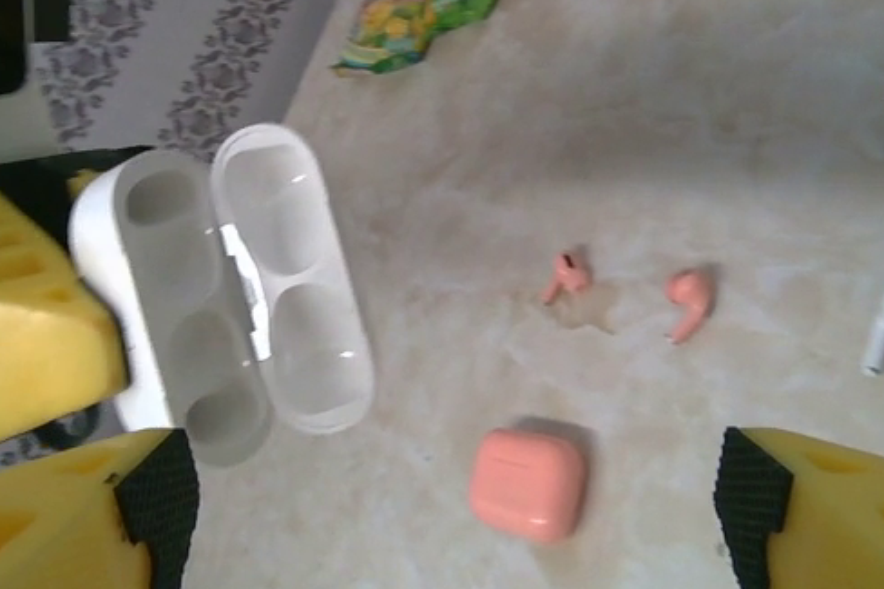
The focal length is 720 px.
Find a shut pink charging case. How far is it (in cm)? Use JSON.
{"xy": [529, 481], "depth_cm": 31.3}
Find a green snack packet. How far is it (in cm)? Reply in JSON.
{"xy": [419, 6], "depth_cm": 61.3}
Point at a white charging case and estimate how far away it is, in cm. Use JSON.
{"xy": [220, 296], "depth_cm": 13.1}
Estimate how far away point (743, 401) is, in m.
0.28
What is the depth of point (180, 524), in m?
0.09
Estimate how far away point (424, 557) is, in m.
0.36
